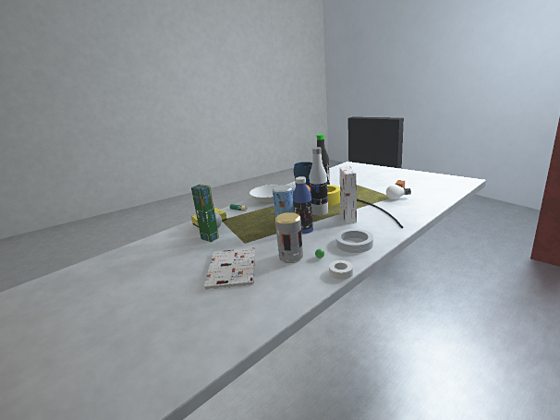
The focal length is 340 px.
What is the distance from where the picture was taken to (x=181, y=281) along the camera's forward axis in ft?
2.816

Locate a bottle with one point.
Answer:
[318,184]

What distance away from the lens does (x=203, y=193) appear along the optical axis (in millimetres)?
996

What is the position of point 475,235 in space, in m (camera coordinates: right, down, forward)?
(1.380, 0.182, 2.393)

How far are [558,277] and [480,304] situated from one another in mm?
549

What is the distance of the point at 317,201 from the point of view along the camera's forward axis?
1.156 meters

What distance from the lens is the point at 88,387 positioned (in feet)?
1.876

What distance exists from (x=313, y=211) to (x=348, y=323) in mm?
783

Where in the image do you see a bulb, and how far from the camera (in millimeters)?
(396, 191), 1217 millimeters

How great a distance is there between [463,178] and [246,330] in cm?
116.3

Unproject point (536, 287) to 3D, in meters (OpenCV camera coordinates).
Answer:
(1.368, 0.414, 1.815)

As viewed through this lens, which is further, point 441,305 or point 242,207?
point 441,305

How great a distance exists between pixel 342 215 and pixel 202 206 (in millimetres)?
464

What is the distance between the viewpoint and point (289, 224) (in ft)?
2.782

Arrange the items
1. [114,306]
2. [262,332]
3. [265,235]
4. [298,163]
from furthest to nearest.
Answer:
[298,163] > [265,235] > [114,306] > [262,332]

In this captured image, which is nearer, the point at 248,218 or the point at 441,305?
the point at 248,218

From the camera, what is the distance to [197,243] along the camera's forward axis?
1.055 meters

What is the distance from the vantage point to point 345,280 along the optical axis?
0.800 m

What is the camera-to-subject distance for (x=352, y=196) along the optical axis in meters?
1.056
